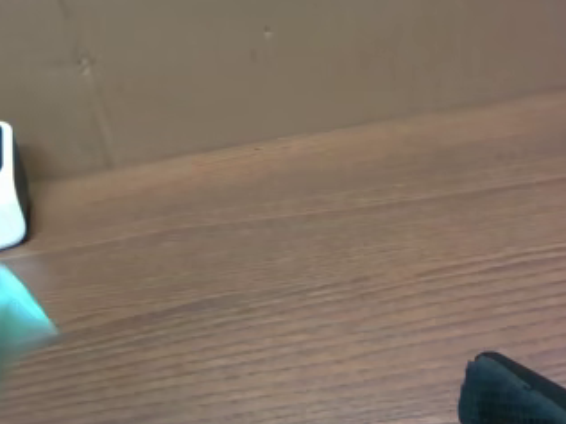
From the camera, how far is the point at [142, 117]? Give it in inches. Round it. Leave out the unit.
24
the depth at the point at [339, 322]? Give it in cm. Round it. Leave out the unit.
38
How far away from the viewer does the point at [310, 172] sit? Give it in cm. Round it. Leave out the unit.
55
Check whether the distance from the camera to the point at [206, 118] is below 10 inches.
Nope
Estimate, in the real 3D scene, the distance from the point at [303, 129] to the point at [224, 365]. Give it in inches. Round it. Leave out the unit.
13
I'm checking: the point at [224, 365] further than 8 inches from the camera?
Yep
